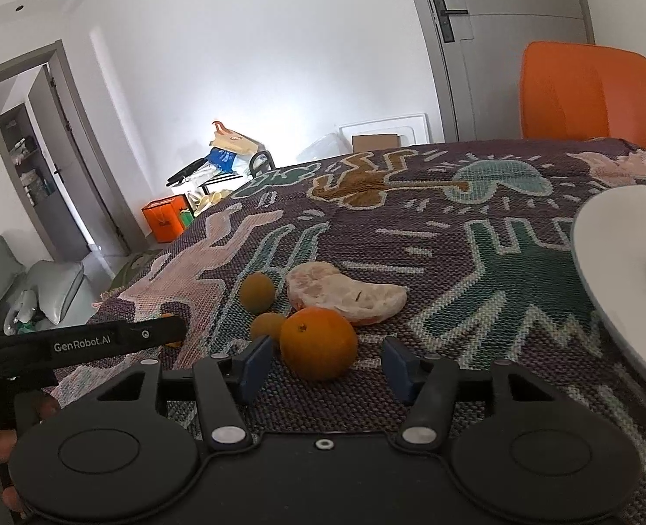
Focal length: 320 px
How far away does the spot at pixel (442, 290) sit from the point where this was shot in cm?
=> Approx. 20.1 cm.
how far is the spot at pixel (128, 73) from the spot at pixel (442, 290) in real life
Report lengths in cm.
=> Approx. 258.0 cm.
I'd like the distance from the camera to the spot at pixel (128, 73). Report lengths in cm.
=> Approx. 176.2 cm.
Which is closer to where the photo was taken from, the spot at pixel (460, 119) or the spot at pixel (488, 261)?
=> The spot at pixel (488, 261).
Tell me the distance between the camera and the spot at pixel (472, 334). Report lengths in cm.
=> Approx. 16.5 cm.
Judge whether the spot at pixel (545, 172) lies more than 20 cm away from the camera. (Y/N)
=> Y.
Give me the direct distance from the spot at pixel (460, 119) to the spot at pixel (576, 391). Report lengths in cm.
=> Approx. 159.2 cm.
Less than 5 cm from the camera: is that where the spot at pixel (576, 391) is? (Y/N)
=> N.
